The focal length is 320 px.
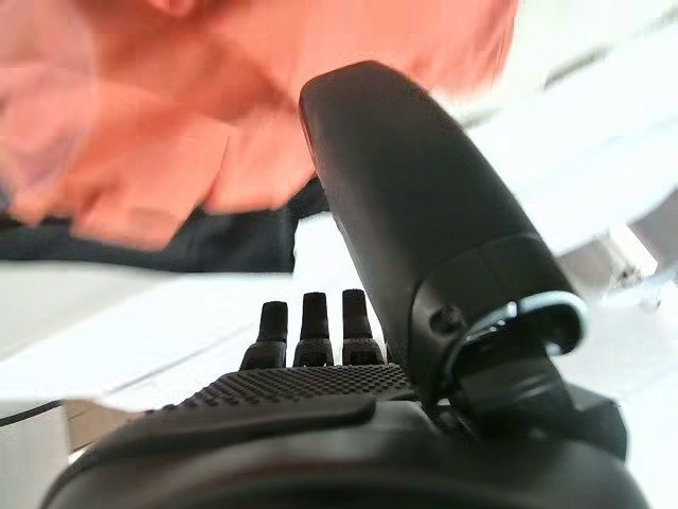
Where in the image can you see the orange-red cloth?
(212,118)

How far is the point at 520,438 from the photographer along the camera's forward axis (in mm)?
47

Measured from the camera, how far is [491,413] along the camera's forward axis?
48mm
